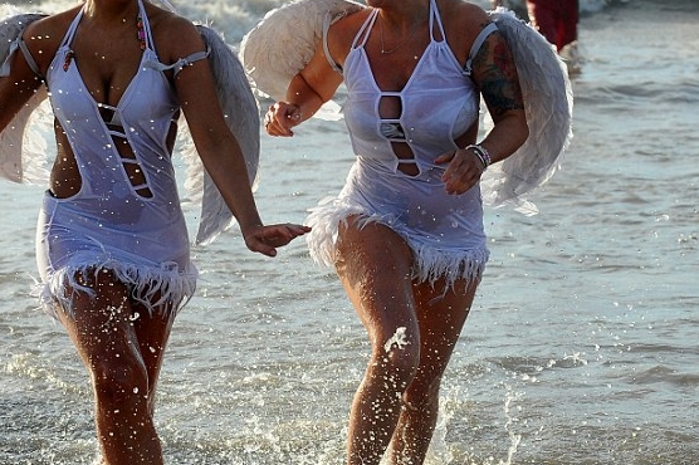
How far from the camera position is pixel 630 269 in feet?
25.6

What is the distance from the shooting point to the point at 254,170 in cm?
456

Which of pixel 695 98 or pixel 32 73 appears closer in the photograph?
pixel 32 73

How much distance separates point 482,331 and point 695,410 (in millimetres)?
1288

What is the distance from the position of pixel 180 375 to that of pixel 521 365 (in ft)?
4.48

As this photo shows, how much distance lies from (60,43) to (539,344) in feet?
9.84

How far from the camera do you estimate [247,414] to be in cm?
574

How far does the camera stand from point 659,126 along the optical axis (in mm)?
12188

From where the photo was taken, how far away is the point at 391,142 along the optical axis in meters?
4.61

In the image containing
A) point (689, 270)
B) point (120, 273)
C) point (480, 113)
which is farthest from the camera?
point (689, 270)

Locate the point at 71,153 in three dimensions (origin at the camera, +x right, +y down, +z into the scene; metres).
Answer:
(-0.77, -0.22, 4.29)

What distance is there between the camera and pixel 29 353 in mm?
6447

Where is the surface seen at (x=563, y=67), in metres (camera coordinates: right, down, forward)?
(0.66, -0.51, 4.83)

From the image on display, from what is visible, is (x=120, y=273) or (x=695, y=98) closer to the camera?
(x=120, y=273)

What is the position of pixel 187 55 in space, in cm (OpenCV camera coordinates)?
(-43, -47, 417)

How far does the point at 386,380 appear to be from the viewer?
14.2 ft

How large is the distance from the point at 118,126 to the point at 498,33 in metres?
1.18

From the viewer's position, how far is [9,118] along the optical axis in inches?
176

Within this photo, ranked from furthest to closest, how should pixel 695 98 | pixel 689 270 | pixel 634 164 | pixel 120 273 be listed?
1. pixel 695 98
2. pixel 634 164
3. pixel 689 270
4. pixel 120 273

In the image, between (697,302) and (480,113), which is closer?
(480,113)

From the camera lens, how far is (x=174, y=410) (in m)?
5.77

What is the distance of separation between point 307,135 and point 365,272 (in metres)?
7.49

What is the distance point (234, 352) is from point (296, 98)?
1793 mm
